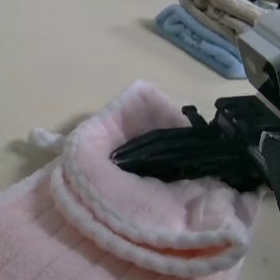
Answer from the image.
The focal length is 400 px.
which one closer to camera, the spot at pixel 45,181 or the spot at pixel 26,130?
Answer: spot at pixel 45,181
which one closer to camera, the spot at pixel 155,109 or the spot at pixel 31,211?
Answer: spot at pixel 31,211
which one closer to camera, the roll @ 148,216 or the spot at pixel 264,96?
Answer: roll @ 148,216
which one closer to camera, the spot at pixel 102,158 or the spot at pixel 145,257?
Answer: spot at pixel 145,257
